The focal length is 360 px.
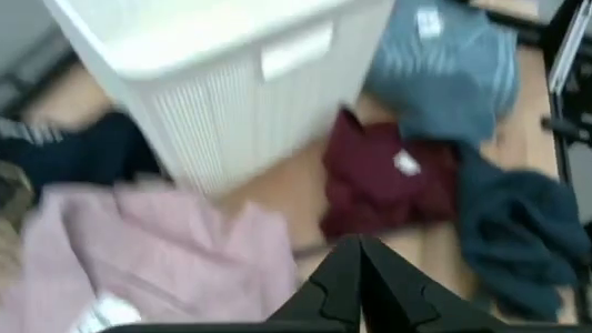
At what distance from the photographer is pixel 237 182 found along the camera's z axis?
444 mm

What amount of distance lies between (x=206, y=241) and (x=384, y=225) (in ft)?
0.66

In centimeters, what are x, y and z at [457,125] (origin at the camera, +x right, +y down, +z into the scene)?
(21.3, -5.4, 46.3)

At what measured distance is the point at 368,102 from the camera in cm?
55.2

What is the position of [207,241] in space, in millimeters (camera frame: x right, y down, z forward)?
(-80, 68, 329)

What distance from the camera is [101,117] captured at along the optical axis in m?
0.38

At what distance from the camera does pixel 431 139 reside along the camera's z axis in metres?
0.50

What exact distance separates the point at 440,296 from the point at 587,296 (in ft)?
1.52

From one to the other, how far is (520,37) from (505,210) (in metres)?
0.48

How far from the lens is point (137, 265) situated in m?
0.32

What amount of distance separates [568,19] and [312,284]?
0.78 m

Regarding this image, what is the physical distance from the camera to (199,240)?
0.33 metres

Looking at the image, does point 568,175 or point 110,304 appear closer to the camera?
point 110,304

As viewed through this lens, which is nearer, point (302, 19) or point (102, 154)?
point (302, 19)

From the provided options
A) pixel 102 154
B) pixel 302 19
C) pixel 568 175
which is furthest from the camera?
pixel 568 175

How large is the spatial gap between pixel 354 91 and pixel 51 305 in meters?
0.38

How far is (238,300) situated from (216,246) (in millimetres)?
54

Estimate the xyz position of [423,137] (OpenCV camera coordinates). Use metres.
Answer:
(0.179, -0.041, 0.496)

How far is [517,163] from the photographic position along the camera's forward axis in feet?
1.64

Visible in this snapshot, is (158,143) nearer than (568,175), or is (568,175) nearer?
(158,143)

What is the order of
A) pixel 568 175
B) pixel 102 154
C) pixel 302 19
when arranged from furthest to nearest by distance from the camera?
pixel 568 175 > pixel 102 154 > pixel 302 19

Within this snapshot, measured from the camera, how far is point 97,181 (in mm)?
358

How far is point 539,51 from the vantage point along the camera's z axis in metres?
0.67
